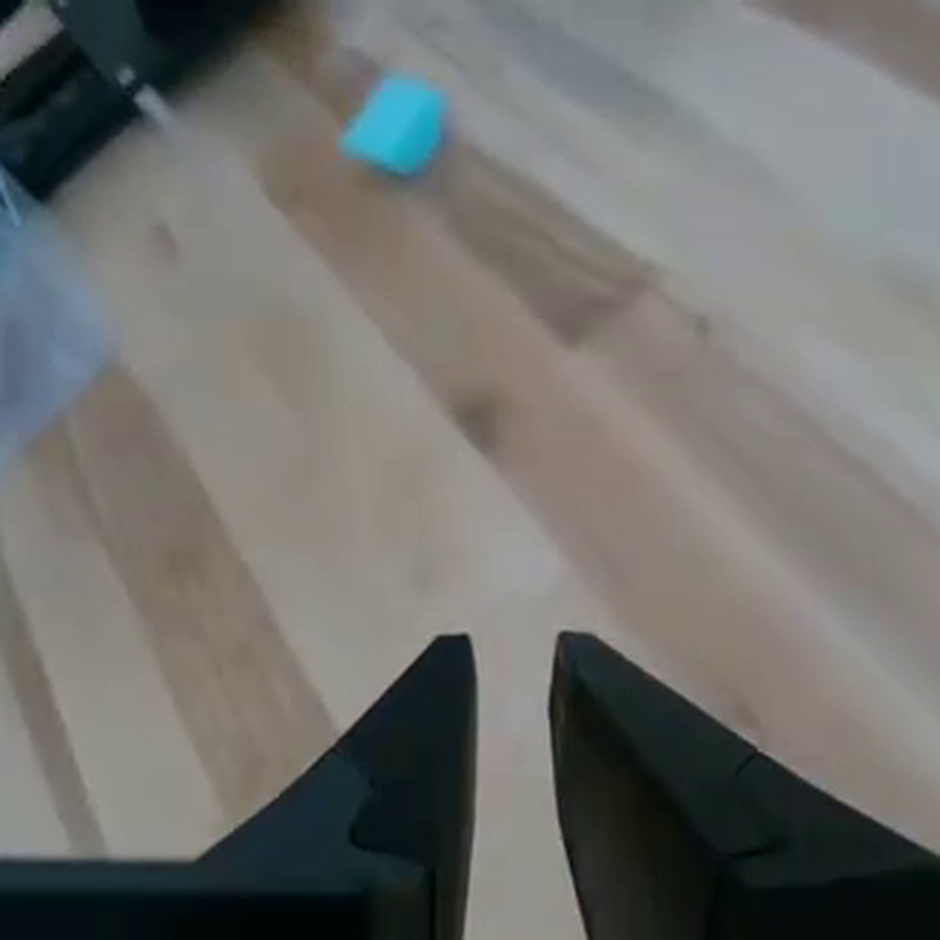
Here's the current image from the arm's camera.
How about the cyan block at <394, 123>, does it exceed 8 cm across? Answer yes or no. no
